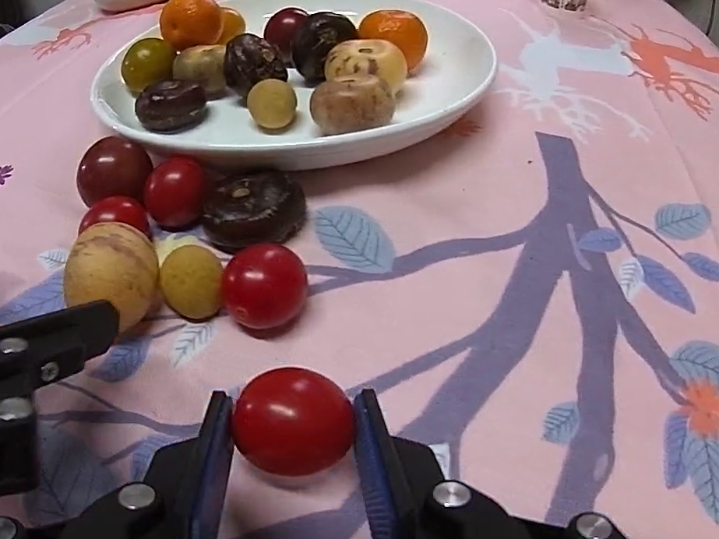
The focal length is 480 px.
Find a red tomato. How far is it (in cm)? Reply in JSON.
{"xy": [291, 417], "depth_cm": 11.0}
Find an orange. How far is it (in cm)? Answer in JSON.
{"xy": [403, 30], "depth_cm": 26.0}
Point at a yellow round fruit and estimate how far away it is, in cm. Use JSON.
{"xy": [114, 265], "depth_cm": 15.8}
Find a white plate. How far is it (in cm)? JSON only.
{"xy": [456, 72], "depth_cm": 27.2}
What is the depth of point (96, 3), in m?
0.506
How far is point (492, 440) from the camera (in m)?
0.136
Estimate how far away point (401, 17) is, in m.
0.262
